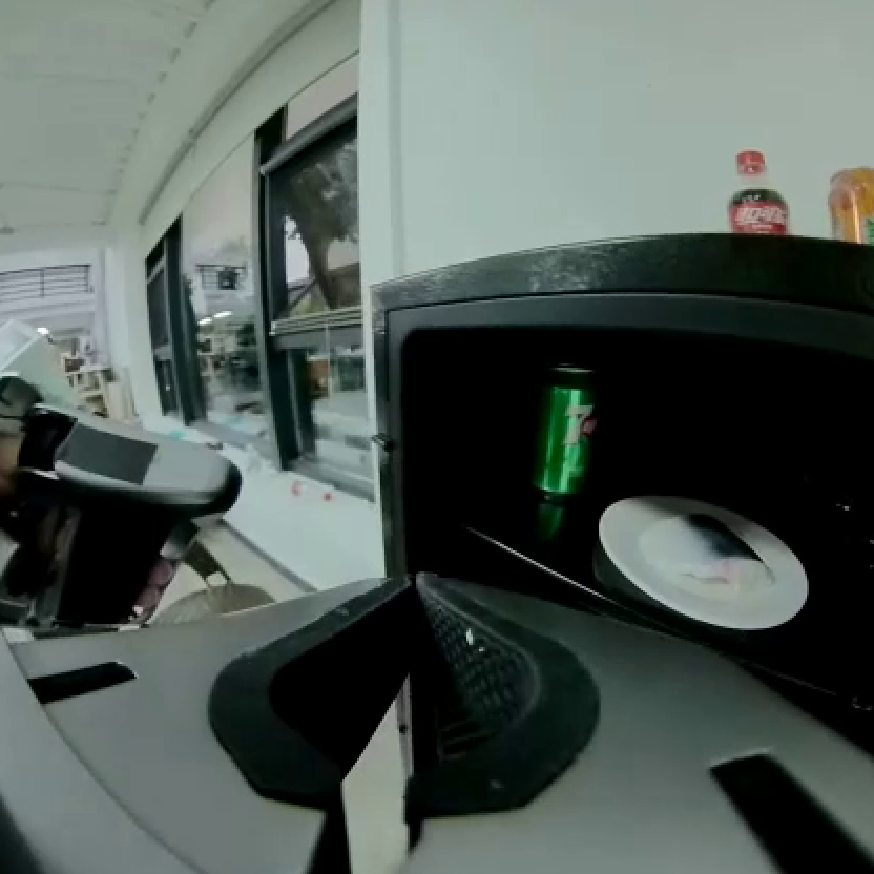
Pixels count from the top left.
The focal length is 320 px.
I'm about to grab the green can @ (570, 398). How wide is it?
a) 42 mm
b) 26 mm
a
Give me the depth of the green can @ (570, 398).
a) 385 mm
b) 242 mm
b
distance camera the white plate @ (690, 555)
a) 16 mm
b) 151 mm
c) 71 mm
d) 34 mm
b
